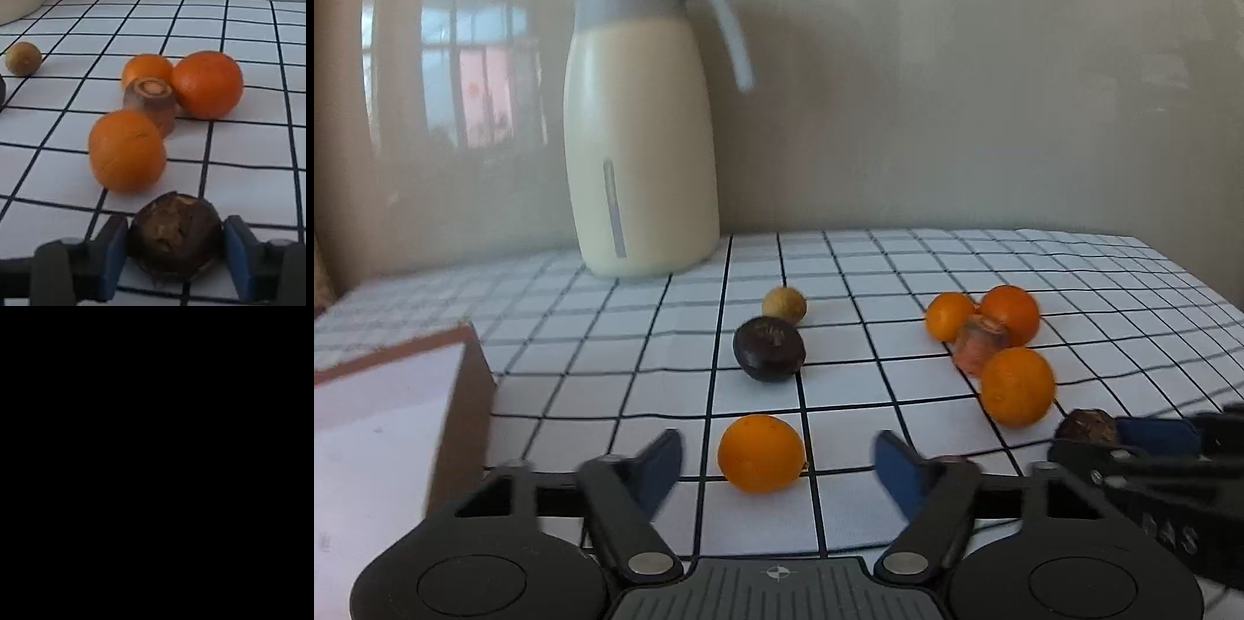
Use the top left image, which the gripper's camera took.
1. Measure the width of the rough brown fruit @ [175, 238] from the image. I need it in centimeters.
Best guess: 3.2 cm.
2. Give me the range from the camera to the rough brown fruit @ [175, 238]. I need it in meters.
Its depth is about 0.129 m.
